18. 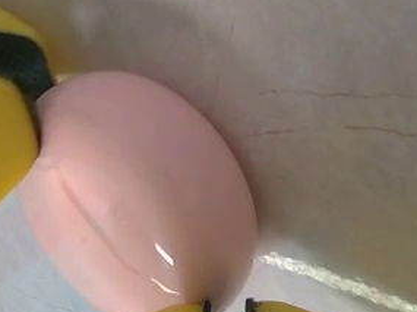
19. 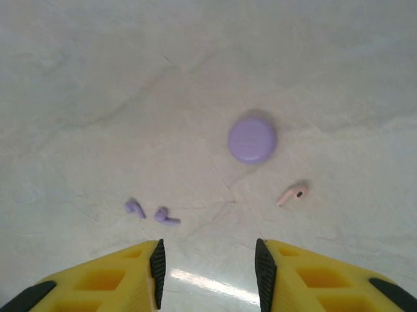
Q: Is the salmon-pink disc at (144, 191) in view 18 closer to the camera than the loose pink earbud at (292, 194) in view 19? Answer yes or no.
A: Yes.
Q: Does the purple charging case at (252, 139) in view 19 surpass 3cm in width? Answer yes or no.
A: Yes.
